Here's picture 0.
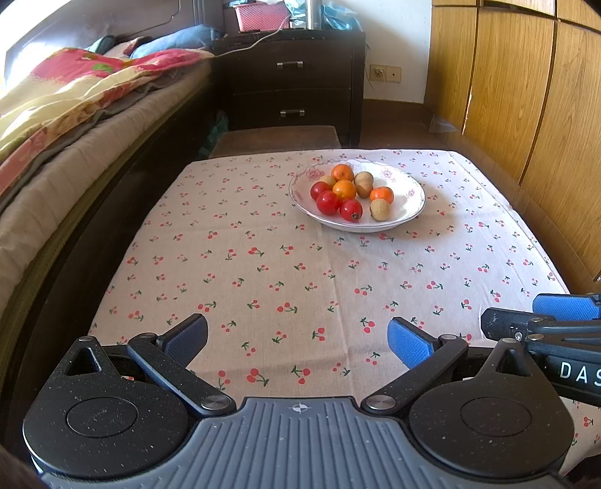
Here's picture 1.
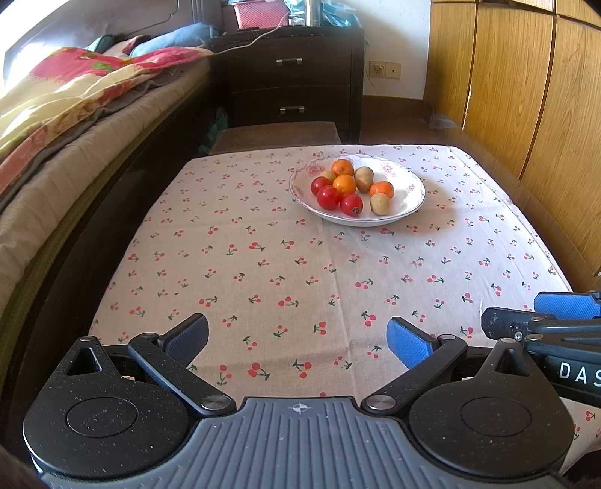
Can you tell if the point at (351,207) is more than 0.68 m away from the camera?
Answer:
No
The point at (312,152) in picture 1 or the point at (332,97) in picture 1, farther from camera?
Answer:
The point at (332,97) in picture 1 is further.
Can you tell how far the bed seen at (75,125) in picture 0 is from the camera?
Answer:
Maybe 0.281 m.
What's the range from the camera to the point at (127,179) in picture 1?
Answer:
Maybe 0.382 m.
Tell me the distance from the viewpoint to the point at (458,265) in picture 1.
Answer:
Around 0.293 m.
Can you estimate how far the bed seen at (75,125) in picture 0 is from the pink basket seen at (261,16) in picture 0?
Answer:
I'd say 0.996 m.
